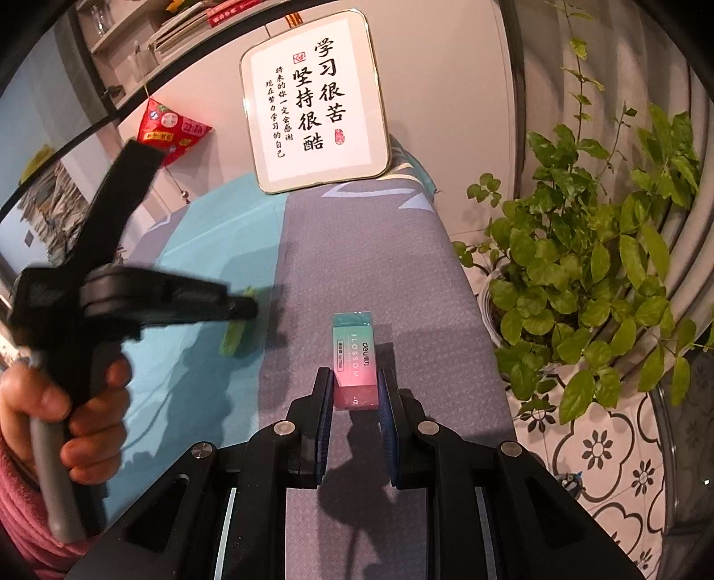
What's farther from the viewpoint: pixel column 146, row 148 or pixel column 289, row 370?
Pixel column 289, row 370 lies farther out.
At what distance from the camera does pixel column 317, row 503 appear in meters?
Approximately 0.121m.
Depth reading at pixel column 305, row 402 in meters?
That's 0.095m.
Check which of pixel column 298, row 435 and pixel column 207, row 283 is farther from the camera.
Pixel column 207, row 283 is more distant.
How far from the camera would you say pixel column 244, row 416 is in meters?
Roughly 0.166m from the viewpoint.
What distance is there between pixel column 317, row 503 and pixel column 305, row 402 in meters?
Just about 0.078m.
